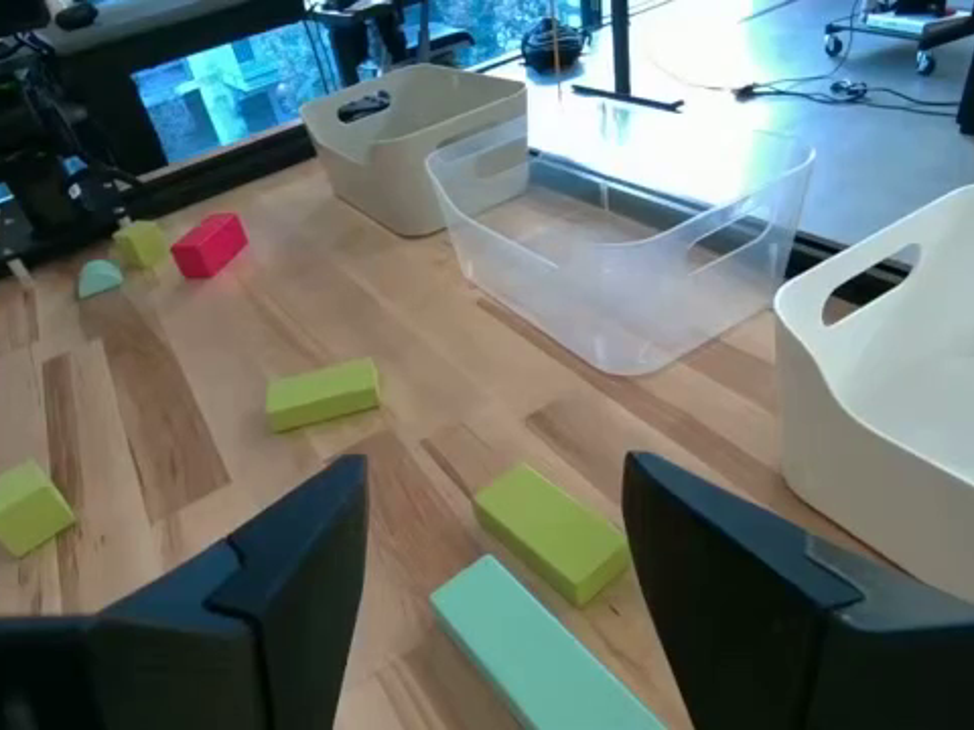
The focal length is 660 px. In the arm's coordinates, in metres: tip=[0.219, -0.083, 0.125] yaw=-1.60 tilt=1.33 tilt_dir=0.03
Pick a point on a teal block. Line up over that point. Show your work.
Teal block: pixel (561, 688)
Going straight down, the gripper lands: below the image
Offset right in the image ~ 0.001 m
Offset up in the image ~ 0.033 m
Image right, in the arm's axes = (cos(yaw), sin(yaw)) = (cos(-1.60), sin(-1.60)) = (-0.029, -1.000)
Image up, in the arm's axes = (-sin(yaw), cos(yaw)) = (1.000, -0.029)
Move = offset right * image right + offset up * image up = 0.001 * (-0.029, -1.000) + 0.033 * (1.000, -0.029) = (0.033, -0.002) m
Target = tip + move = (0.219, -0.083) + (0.033, -0.002) = (0.252, -0.085) m
Distance to move = sqrt(0.033**2 + (-0.002)**2) = 0.033 m
Already lined up (within 0.02 m)? 0.033 >= 0.02, so no
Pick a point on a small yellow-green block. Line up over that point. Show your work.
Small yellow-green block: pixel (313, 396)
Going straight down, the gripper lands: below the image
Offset right in the image ~ -0.108 m
Offset up in the image ~ 0.205 m
Image right, in the arm's axes = (cos(yaw), sin(yaw)) = (cos(-1.60), sin(-1.60)) = (-0.029, -1.000)
Image up, in the arm's axes = (-sin(yaw), cos(yaw)) = (1.000, -0.029)
Move = offset right * image right + offset up * image up = -0.108 * (-0.029, -1.000) + 0.205 * (1.000, -0.029) = (0.208, 0.102) m
Target = tip + move = (0.219, -0.083) + (0.208, 0.102) = (0.427, 0.019) m
Distance to move = sqrt(0.208**2 + 0.102**2) = 0.232 m
Already lined up (within 0.02 m)? 0.232 >= 0.02, so no
